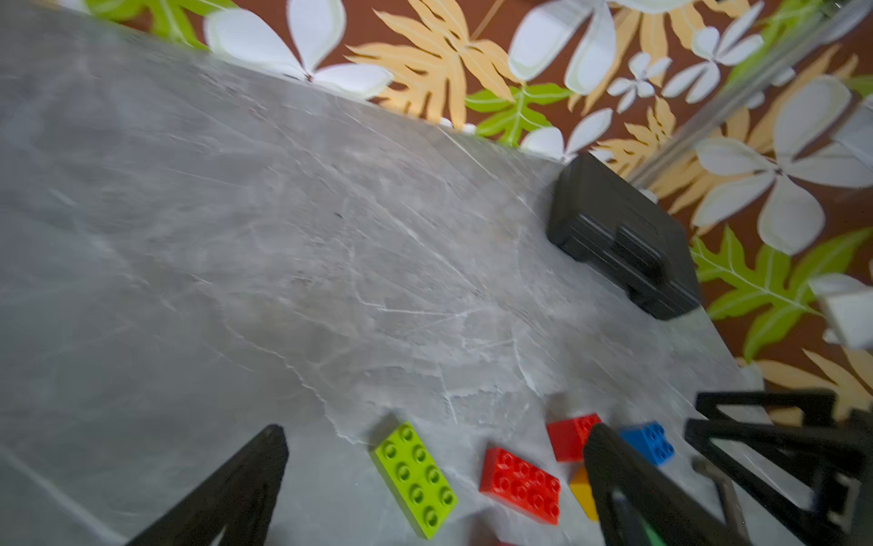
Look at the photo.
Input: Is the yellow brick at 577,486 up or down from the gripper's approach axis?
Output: In the end effector's frame, pointing straight at the yellow brick at 577,486 requires the gripper to move down.
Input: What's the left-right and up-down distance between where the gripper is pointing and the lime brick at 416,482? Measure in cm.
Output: Getting the TCP in line with the lime brick at 416,482 takes 1.2 centimetres left and 13.4 centimetres down.
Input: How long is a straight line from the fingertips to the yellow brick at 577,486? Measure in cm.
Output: The gap between the jaw tips and the yellow brick at 577,486 is about 26.7 centimetres.
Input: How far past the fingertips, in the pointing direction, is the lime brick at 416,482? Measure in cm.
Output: The axial distance from the jaws to the lime brick at 416,482 is 6.7 centimetres.
